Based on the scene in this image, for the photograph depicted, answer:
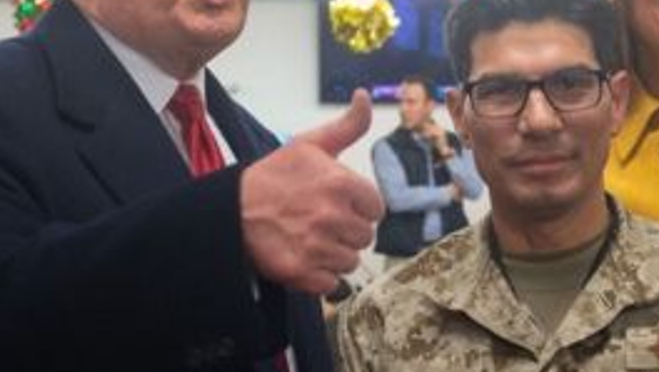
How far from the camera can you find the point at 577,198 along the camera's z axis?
7.70ft

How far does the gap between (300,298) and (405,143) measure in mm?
9000

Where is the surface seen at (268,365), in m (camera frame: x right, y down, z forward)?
(-0.07, 0.20, 2.07)

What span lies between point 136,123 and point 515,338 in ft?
1.86

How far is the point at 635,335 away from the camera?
2.31m

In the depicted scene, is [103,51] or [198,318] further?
[103,51]

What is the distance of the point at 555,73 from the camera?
7.68 ft

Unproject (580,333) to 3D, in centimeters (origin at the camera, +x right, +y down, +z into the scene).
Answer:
(31, 18, 230)

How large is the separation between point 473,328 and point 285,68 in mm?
15585

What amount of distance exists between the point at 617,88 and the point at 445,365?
16.8 inches

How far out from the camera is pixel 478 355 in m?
2.34

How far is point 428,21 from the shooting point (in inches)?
662

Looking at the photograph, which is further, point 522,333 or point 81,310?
point 522,333

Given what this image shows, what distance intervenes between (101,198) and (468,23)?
65 cm

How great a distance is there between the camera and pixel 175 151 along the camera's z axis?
2.11 m

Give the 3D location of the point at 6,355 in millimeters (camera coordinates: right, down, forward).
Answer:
(-270, 142, 1589)

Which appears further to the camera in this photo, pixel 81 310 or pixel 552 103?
pixel 552 103

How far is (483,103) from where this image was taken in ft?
7.72

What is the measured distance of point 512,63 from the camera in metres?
2.35

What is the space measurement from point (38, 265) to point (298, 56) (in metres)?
16.4

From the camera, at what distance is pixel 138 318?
1.57 meters
